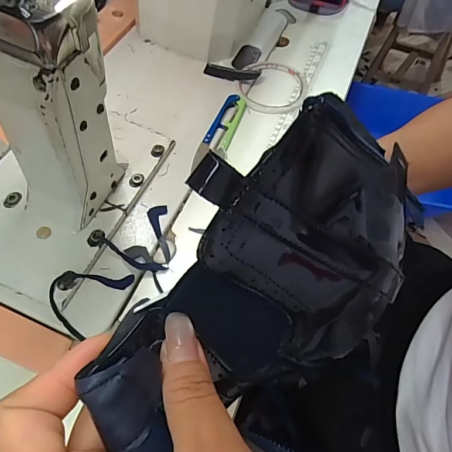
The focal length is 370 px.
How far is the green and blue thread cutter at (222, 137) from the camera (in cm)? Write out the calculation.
Edges: (237, 94), (192, 171)
Real size parallel to the image plane ~ 9.8 cm
Size in the image = sqrt((237 - 192)**2 + (171 - 94)**2) = 89 px
Distance = focal length * real size / size in the image = 370 * 9.8 / 89 = 40.7 cm
